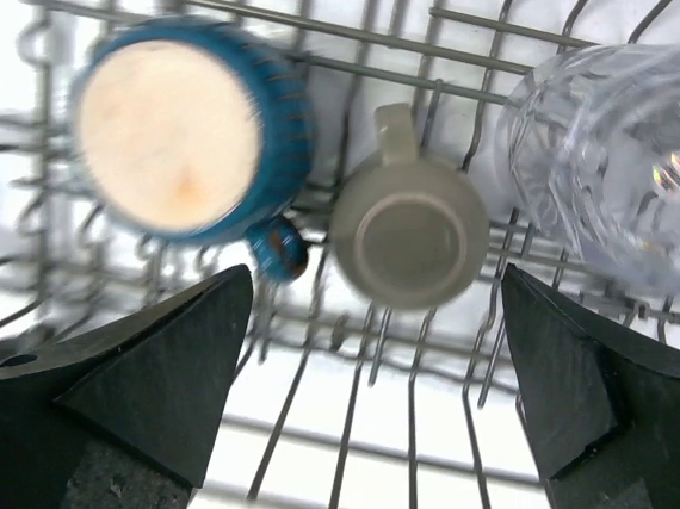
Do I correct left or right to get aligned with the upturned blue cup at [180, 134]?
a) right
b) left

b)

Does the rack at [359, 415] lie closer than 20 centimeters to the tips of the claw?
a) Yes
b) No

a)

am i left of the small beige mug at [408, 236]
a) No
b) Yes

b)

